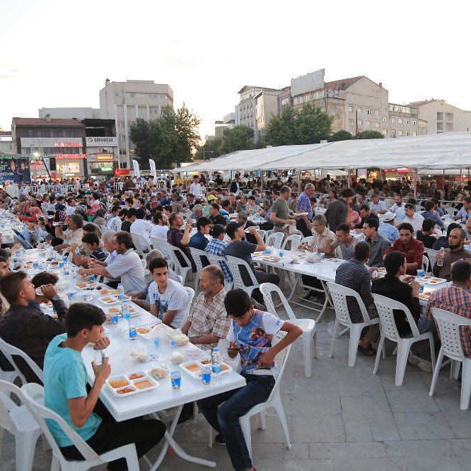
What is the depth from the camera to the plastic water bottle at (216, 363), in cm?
315.4
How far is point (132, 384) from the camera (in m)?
2.975
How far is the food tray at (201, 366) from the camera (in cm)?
317.6
